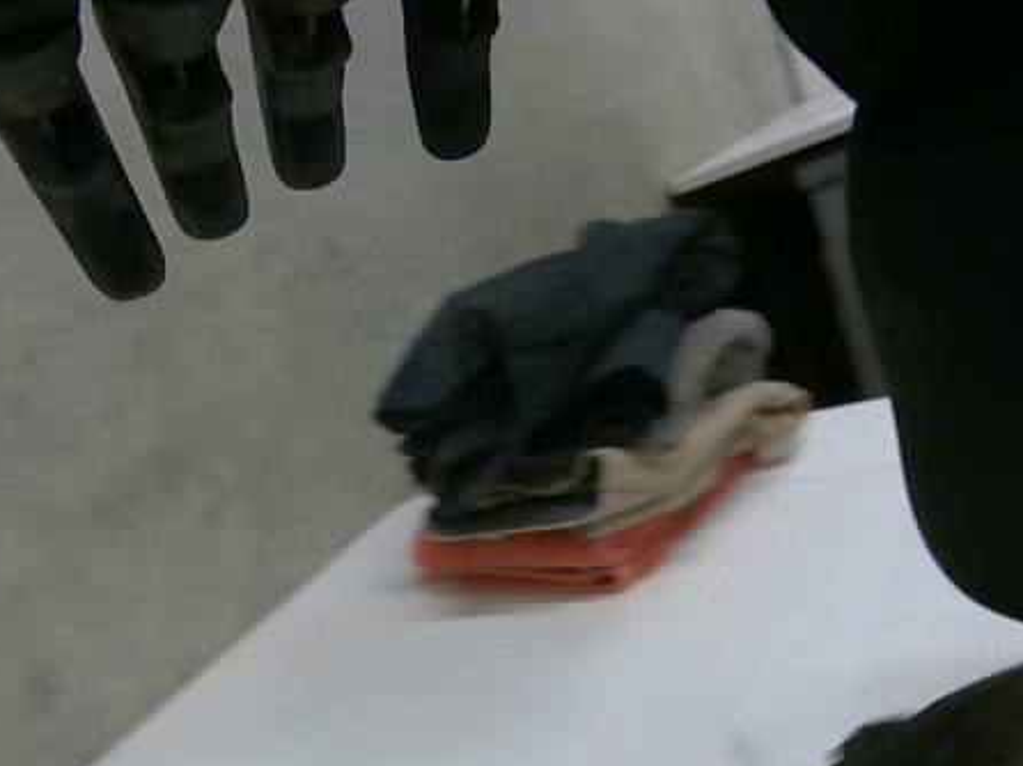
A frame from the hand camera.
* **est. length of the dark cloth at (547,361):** 24cm.
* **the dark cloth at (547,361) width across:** 12cm.
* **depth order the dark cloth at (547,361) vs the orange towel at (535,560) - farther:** The orange towel.
